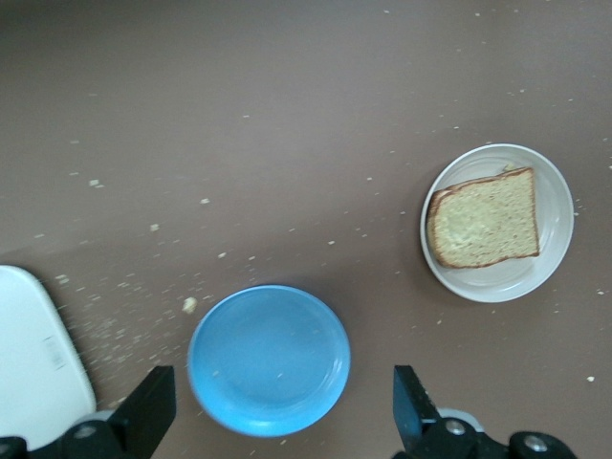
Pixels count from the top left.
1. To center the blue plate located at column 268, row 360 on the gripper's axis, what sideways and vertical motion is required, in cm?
You'd move 4.3 cm left and 12.7 cm down.
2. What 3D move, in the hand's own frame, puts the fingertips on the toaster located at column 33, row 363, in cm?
Move 27.7 cm left, 9.2 cm down and 21.1 cm forward.
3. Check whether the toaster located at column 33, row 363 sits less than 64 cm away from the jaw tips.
yes
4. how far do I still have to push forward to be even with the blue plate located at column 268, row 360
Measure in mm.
301 mm ahead.
